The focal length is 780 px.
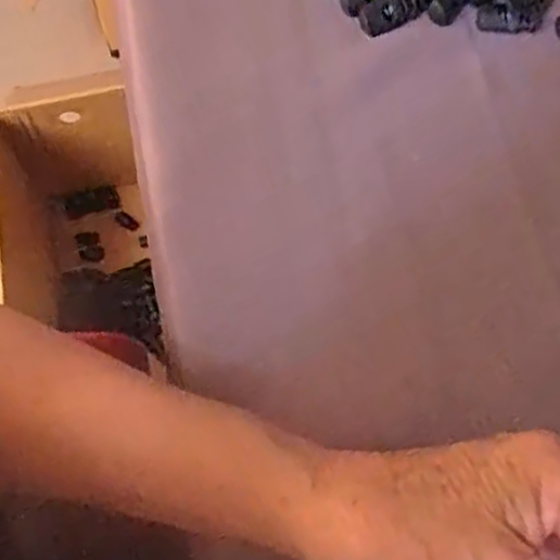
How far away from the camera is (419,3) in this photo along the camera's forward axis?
38.6cm

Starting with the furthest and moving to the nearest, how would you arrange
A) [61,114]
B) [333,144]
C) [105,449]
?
1. [61,114]
2. [333,144]
3. [105,449]

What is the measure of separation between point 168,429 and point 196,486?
0.022 meters

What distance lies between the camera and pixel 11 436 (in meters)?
0.268

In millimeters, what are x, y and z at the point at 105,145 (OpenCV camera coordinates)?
(-190, -146, 845)

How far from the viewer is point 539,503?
0.778 feet

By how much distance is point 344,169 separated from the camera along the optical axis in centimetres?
35.5

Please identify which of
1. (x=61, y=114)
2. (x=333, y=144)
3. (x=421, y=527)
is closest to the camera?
(x=421, y=527)

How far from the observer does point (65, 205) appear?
2.942ft

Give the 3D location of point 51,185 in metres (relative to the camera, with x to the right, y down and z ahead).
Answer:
(-0.257, -0.107, 0.873)

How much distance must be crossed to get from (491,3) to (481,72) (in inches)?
1.39

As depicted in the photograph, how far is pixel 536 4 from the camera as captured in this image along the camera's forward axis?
383 mm

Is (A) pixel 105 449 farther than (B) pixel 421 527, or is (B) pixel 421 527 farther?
(A) pixel 105 449

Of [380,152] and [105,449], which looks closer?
[105,449]

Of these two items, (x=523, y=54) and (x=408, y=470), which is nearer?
(x=408, y=470)

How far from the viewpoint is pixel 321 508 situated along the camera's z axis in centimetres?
24.1

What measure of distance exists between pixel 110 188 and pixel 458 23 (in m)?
0.583

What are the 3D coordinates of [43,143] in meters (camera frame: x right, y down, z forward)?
(-0.251, -0.145, 0.826)

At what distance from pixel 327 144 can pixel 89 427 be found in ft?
0.554

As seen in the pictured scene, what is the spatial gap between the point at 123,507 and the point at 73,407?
40 mm

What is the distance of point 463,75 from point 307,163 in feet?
0.304

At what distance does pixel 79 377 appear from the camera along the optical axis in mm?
277

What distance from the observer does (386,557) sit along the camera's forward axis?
23.2 centimetres
